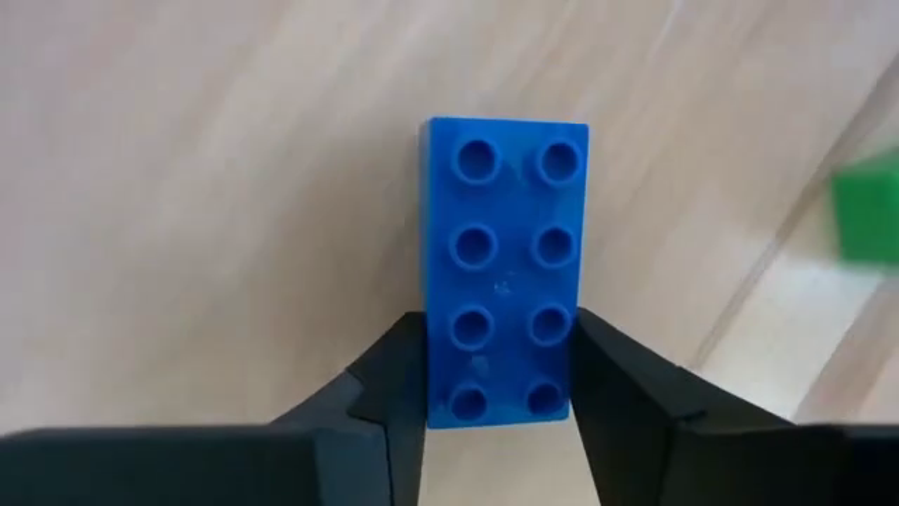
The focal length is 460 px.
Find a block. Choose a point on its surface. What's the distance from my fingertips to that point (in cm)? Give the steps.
Where the fingertips would meet: at (495, 337), depth ≈ 11.0 cm
Block: at (503, 166), depth ≈ 9.0 cm
Forward = object depth - fingertip depth = 9.0 - 11.0 = -2.0 cm
Right of the fingertips ≈ 0.0 cm
Down from the fingertips ≈ -3.7 cm
Distance = √(forward² + right² + down²) = √((-2.0)² + 0.0² + (-3.7)²) = 4.2 cm
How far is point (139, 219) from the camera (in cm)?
9.5
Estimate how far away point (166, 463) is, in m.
0.04
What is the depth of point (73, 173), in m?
0.09
